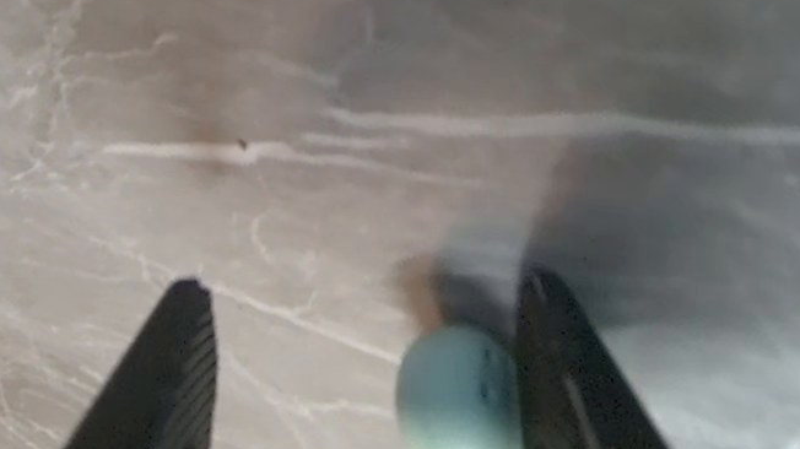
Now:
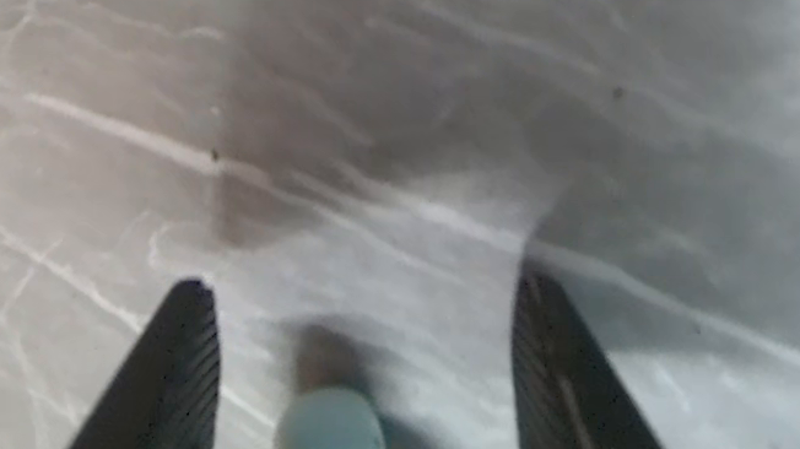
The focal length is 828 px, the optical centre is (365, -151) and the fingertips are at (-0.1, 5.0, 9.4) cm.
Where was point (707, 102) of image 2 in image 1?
out of view
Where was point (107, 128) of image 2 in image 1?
[163, 153]
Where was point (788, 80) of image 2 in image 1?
out of view
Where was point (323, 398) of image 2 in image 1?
[441, 340]
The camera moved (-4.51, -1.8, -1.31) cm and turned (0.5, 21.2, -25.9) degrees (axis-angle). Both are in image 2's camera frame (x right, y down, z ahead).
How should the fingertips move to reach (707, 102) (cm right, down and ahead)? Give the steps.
In image 1: out of view, so can't triangulate
Depth by eye: about 8.2 cm
Right of the camera = (x - centre x) * depth / focal length = (707 - 365) * 8.2 / 828 = 3.4 cm
Down from the camera = (y - centre y) * depth / focal length = (102 - (-151)) * 8.2 / 828 = 2.5 cm
Offset = (right, down, depth) - fingertips = (3.4, 2.5, 8.2) - (-0.1, 5.0, 9.4) = (3.5, -2.5, -1.2) cm
Would closing now pinch that exact spot? no
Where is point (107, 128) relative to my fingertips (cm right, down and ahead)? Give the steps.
In image 1: (163, 153)
Lens distortion: small
Corrected for the turn = (163, 153) rotated by (-0.5, -21.2, 25.9) degrees = (-356, 4)
Shift in x = -356 - 107 = -463 px
Pixels from centre = -356 - 365 = -721 px
Depth = (focal length * move right - pixels from centre * move ahead) / shift = (828 * (-4.51) - (-721) * (-1.31)) / (-463) = (-3734.28 - 944.51) / (-463) = -4678.79 / (-463) = 10.1 cm
Right of the camera: about -3.1 cm
Down from the camera: about 3.2 cm
Offset = (right, down, depth) - fingertips = (-3.1, 3.2, 10.1) - (-0.1, 5.0, 9.4) = (-3.0, -1.8, 0.7) cm
Would closing now pinch that exact spot? maybe
